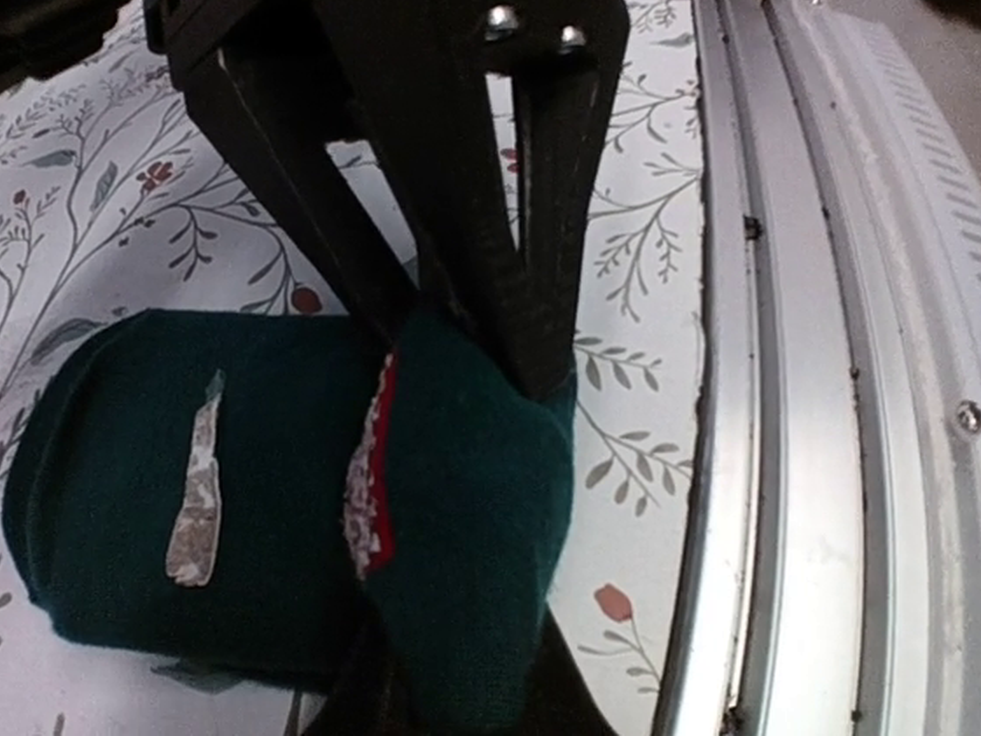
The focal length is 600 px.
Prompt: Suppose the image were accidentally flipped top-to-bottom. On which side of centre would the metal rail seen at (815, 422) then be, right or left?
Response: right

Prompt: If a card slides sideways across the lens and the metal rail seen at (815, 422) is still visible after the socks seen at (256, 509) is hidden, which side did the card come from, right or left?
Response: left

Prompt: Where should a highlight box go to cover the socks seen at (256, 509), right or left?
Response: left

